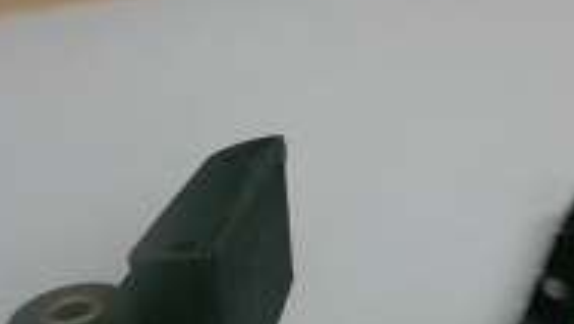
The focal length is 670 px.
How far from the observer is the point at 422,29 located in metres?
0.399

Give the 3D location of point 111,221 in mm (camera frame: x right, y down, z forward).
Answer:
(-68, 24, 280)

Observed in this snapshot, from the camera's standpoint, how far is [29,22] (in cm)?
41.9

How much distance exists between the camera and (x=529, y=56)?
369 millimetres

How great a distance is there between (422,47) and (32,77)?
206 millimetres

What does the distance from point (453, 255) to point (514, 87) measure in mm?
134

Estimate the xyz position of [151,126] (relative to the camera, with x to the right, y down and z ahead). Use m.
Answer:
(-0.061, -0.016, 0.331)

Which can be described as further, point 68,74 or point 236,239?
point 68,74

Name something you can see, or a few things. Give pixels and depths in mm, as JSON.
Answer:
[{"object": "white sheet", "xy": [413, 81], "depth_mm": 352}]

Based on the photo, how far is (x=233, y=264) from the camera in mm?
81

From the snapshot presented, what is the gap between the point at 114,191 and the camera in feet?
0.967

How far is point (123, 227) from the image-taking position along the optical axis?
276 millimetres

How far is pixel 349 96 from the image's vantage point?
13.56 inches

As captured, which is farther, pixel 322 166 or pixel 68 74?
pixel 68 74

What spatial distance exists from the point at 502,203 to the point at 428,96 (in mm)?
87

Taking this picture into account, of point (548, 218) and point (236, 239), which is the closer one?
point (236, 239)

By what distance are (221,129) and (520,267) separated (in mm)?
154

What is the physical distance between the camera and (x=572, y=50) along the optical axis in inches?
14.62
